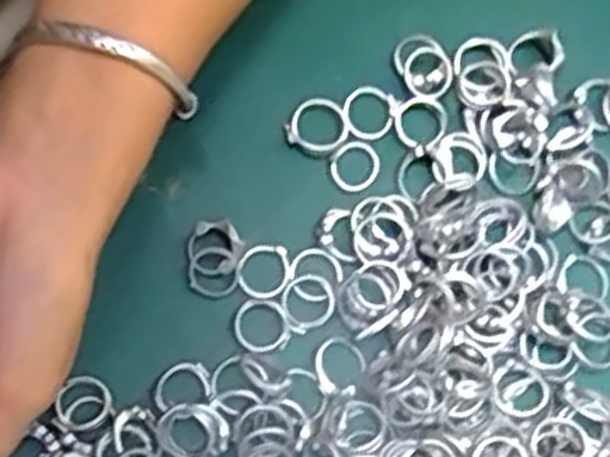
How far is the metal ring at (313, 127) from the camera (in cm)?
36.6
